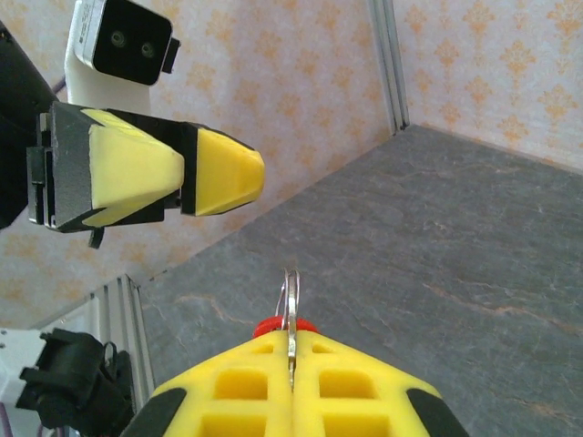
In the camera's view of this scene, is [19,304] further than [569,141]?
Yes

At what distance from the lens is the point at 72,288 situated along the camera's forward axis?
2.306 feet

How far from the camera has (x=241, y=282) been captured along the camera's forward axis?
60.8cm

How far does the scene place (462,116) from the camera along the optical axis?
720mm

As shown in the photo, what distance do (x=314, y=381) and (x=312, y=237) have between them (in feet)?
1.880

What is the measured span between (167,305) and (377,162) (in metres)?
0.502

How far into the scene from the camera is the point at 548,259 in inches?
17.90

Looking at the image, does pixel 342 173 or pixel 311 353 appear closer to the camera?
pixel 311 353

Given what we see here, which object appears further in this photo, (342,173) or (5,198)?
(342,173)

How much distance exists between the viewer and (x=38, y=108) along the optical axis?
9.24 inches

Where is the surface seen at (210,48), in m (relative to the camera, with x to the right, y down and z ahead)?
(-0.152, -0.301, 0.638)

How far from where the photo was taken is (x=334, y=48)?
0.743 meters

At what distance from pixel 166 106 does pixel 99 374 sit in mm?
447

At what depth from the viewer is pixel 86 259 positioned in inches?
27.31

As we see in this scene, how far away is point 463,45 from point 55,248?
0.836 metres

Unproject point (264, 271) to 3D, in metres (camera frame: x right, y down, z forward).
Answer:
(-0.052, 0.096, 0.612)

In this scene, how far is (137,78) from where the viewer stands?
213 millimetres

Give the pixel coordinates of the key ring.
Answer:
[291,309]
